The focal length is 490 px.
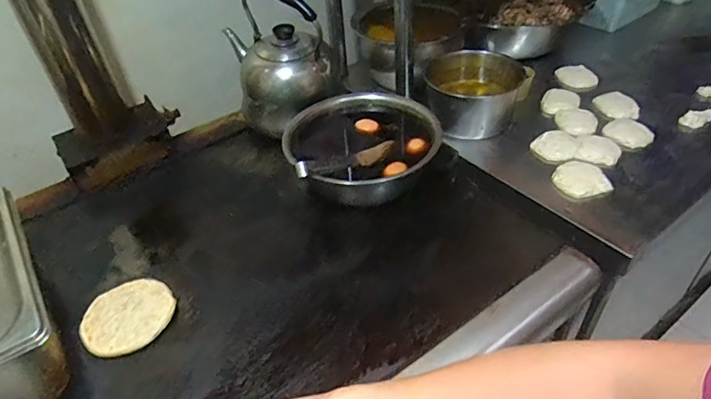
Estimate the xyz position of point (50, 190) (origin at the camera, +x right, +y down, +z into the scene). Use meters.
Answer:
(-0.576, -0.017, 0.917)

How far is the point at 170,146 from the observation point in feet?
3.31

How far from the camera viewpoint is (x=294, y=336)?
2.182 ft

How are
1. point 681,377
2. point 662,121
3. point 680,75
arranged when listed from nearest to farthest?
point 681,377
point 662,121
point 680,75

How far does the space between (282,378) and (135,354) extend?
0.21 m

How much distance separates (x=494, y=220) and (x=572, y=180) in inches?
6.35

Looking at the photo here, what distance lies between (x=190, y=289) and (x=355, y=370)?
289 millimetres

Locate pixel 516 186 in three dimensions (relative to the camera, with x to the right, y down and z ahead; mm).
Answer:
(290, -23, 885)

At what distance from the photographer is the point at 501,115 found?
0.95m

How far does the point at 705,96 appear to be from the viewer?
1028 mm

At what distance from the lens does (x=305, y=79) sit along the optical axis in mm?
970

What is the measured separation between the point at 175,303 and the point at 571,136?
78.0 cm

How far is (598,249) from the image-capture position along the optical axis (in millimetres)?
766

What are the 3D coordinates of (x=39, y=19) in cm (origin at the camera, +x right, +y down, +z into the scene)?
(-51.2, -29.2, 78.6)

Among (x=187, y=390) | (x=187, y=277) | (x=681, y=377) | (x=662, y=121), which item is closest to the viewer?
(x=681, y=377)

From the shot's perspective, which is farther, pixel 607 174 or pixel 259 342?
pixel 607 174

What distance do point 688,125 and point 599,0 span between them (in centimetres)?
41.0

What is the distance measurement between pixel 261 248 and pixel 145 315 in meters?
0.20

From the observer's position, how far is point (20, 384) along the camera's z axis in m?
0.56

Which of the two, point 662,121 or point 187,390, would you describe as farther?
point 662,121

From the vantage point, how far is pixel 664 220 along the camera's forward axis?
814 millimetres

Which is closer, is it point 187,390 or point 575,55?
point 187,390

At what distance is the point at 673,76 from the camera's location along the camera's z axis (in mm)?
1063
